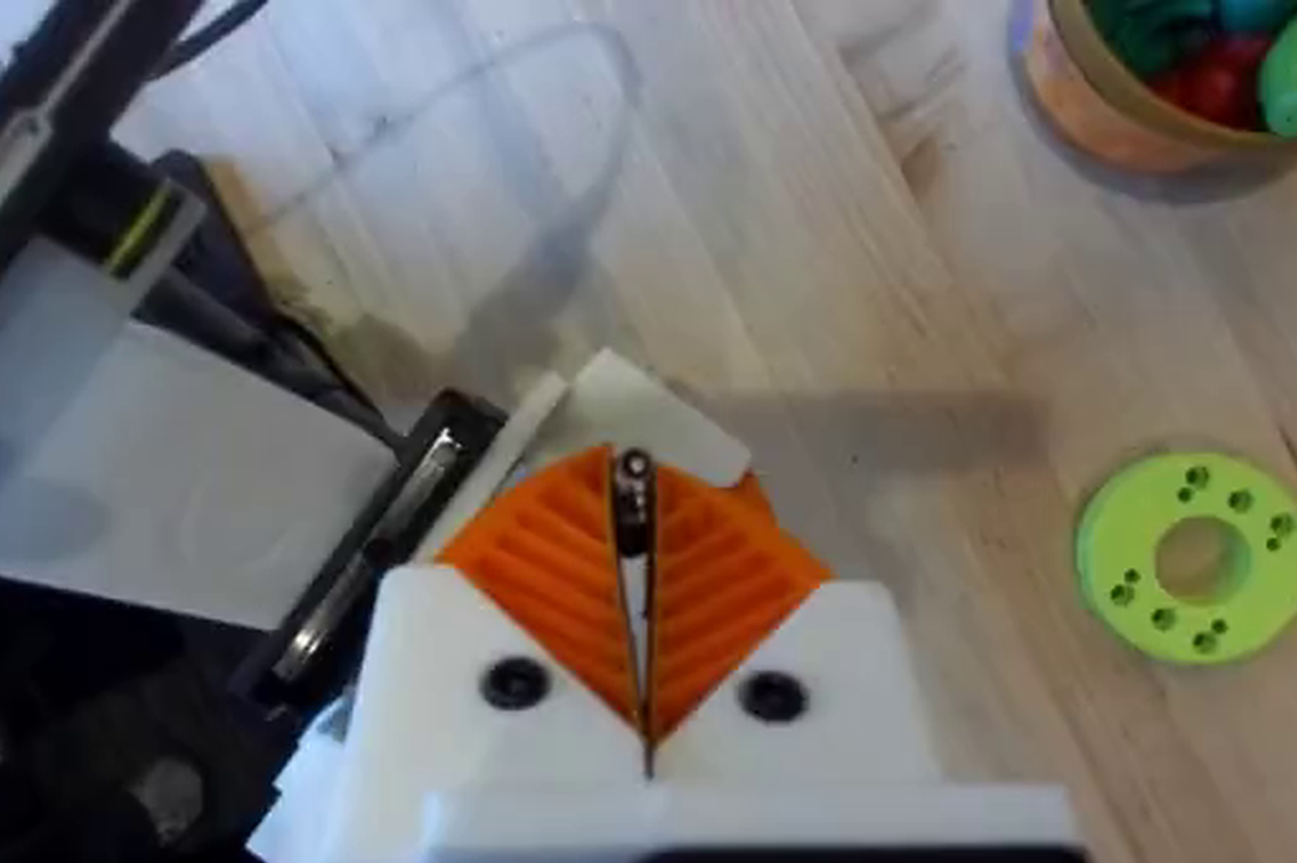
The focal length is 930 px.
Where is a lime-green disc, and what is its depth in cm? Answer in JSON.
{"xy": [1211, 625], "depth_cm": 39.2}
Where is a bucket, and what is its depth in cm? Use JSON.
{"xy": [1100, 102], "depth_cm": 33.1}
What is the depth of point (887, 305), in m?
0.414
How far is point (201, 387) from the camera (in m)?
0.192
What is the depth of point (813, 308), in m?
0.417
